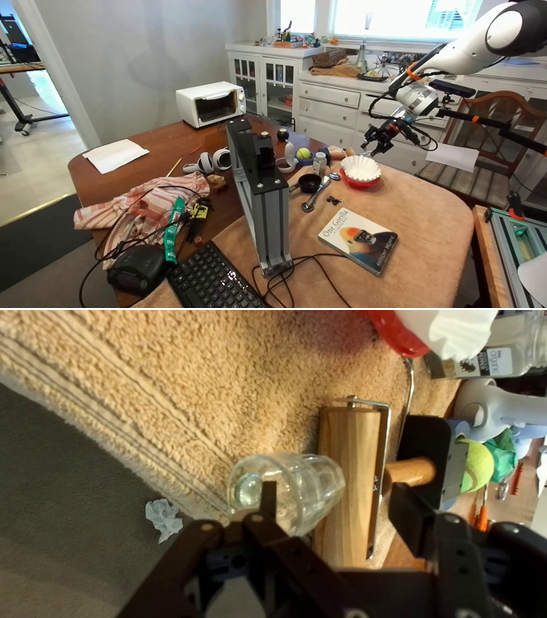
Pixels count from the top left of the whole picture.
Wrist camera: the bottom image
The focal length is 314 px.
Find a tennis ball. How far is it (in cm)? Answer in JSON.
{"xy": [476, 466], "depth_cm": 34.6}
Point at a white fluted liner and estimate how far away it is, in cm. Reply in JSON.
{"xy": [453, 332], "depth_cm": 16.6}
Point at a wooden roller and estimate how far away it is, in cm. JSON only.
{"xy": [349, 450], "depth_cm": 19.8}
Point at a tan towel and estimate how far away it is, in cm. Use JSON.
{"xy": [222, 387], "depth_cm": 16.6}
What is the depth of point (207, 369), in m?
0.16
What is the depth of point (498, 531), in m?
0.11
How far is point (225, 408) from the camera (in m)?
0.17
